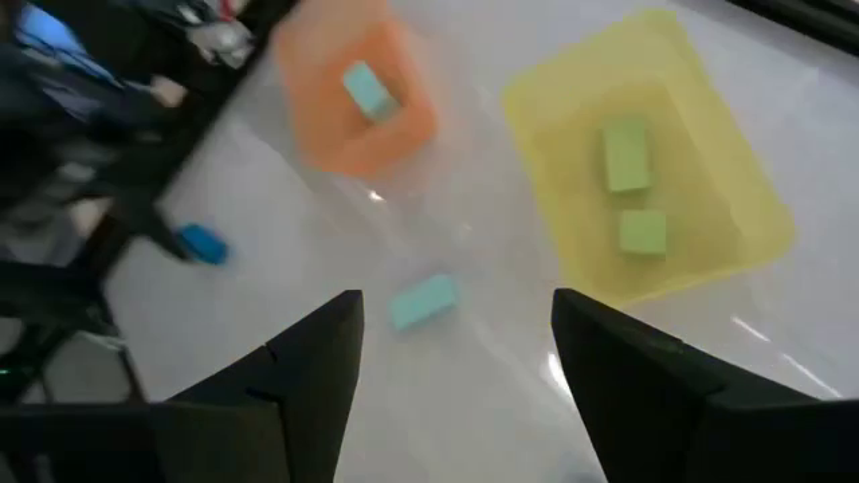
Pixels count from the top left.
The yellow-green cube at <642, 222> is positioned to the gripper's right.
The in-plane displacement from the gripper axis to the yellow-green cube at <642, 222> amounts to 5.5 inches right and 1.5 inches down.
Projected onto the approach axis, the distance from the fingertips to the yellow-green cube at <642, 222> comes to 7.7 inches.
